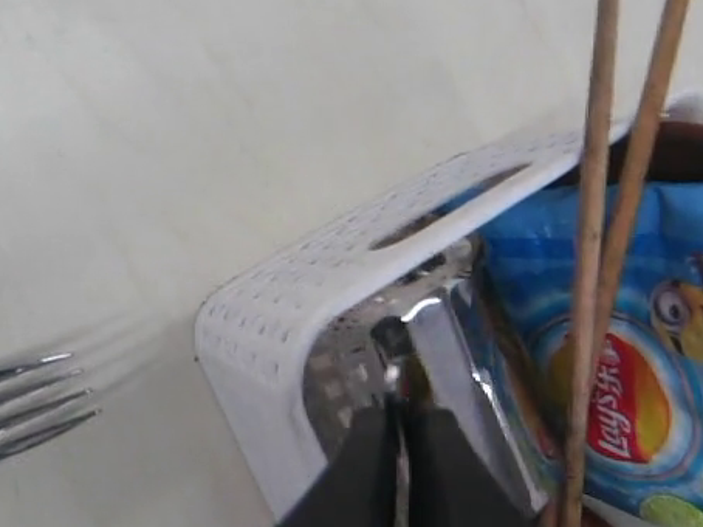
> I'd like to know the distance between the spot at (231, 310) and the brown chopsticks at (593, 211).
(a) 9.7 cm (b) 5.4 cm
(a)
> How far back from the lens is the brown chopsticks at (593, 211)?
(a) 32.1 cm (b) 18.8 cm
(b)
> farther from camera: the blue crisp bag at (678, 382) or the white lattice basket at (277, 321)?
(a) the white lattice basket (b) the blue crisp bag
(b)
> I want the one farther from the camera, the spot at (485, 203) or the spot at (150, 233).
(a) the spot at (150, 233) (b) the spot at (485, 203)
(a)
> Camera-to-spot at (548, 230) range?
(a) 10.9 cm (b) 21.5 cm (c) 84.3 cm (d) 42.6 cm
(b)
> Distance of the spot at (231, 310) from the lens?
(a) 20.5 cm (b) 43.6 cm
(a)
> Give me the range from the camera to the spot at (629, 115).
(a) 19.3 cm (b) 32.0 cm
(a)
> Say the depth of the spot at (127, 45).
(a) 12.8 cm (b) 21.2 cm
(b)
